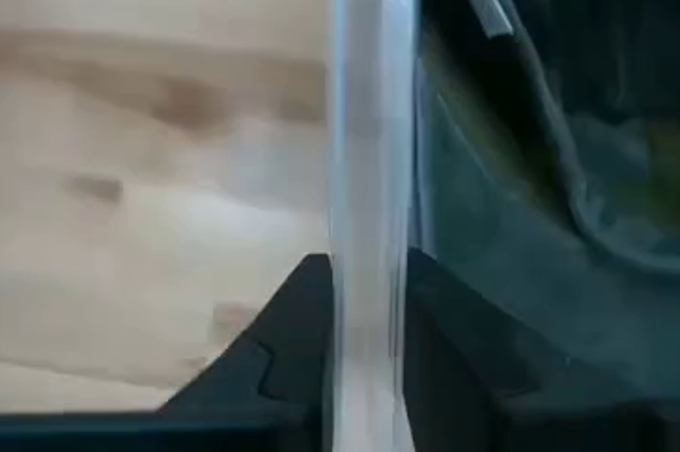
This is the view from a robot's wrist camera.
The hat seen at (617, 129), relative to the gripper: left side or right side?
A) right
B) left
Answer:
A
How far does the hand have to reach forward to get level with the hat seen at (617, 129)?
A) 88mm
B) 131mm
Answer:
B
